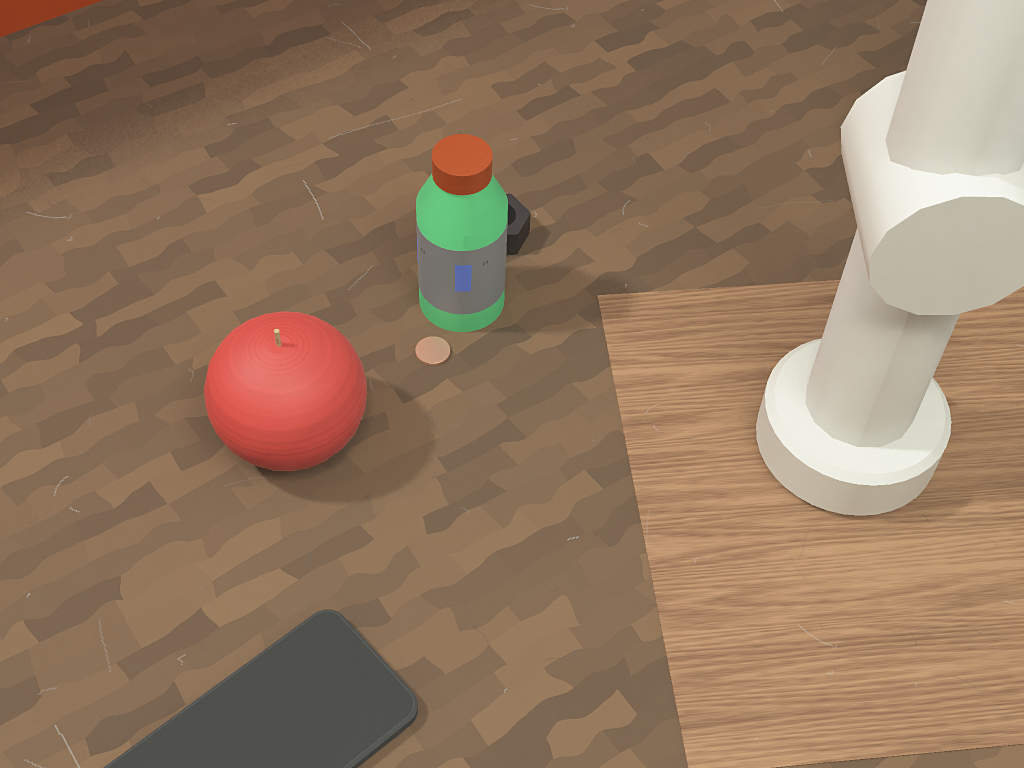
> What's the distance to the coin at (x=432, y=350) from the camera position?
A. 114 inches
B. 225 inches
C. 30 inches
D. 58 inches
C
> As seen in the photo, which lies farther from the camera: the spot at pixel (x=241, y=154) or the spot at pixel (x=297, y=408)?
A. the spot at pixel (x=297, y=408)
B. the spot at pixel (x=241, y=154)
B
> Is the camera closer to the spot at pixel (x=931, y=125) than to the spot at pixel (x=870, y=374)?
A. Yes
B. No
A
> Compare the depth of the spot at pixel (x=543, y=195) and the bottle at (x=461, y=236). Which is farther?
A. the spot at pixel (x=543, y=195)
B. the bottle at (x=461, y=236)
A
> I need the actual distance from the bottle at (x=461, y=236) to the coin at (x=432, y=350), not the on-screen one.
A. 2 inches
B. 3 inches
B
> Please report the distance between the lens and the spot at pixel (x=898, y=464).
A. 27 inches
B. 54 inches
A
